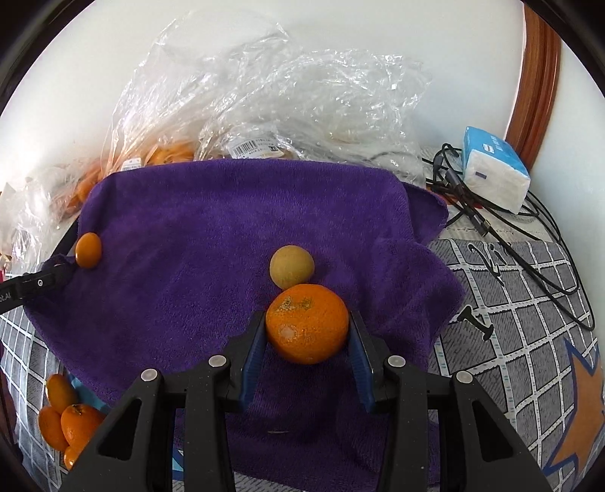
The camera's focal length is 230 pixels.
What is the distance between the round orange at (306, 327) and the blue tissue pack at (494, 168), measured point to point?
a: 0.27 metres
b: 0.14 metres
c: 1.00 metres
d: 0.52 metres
a
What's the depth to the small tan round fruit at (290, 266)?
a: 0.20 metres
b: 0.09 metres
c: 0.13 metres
c
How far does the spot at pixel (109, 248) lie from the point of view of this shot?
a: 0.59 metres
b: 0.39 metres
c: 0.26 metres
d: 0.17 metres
d
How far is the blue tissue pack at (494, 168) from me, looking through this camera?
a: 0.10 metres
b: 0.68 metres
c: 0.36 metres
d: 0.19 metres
d
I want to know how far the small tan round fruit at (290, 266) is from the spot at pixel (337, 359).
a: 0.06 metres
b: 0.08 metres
a
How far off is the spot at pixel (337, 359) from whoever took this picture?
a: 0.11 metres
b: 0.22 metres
a
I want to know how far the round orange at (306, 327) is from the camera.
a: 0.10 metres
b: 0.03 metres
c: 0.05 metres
a
